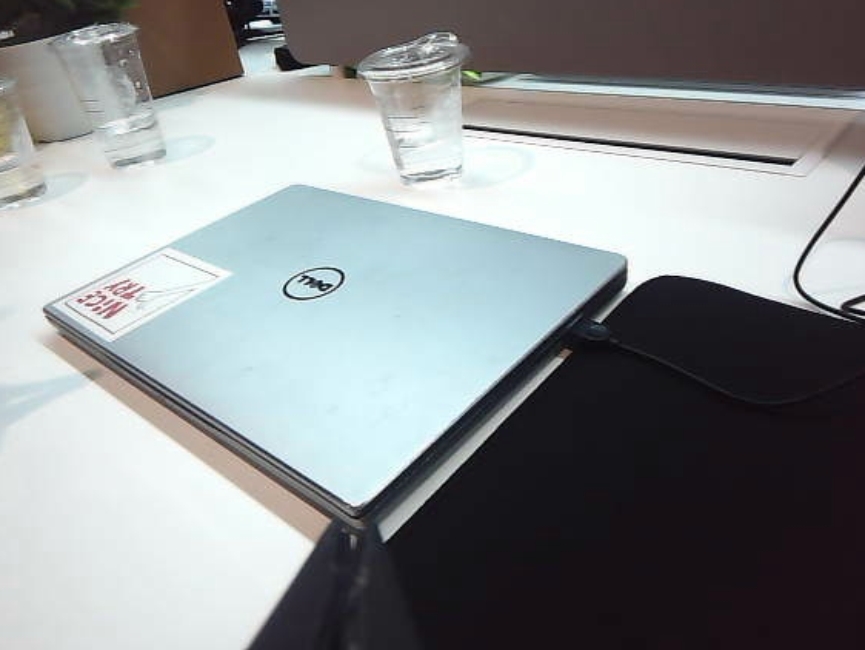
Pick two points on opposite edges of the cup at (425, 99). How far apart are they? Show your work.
Real size ≈ 11.6 cm
Edge pixels: (408, 44), (450, 176)
Size in the image = √((450 − 408)² + (176 − 44)²) = 139 px
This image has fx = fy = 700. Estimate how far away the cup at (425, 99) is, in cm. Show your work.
Depth = focal length × real size / size in the image = 700 × 11.6 / 139 = 58.4 cm
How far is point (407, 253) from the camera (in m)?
0.46
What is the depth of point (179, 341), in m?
0.41
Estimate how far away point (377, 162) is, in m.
0.69
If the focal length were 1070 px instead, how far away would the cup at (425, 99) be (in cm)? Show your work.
Depth = focal length × real size / size in the image = 1070 × 11.6 / 139 = 89.3 cm
